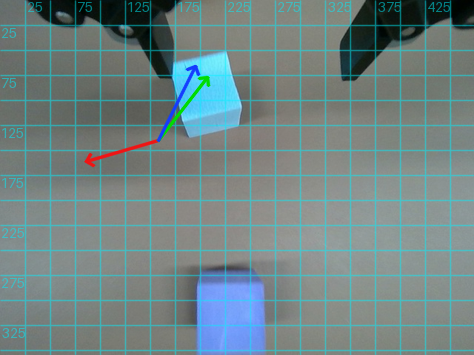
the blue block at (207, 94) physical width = 0.059 m.
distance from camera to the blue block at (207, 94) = 0.278 m.
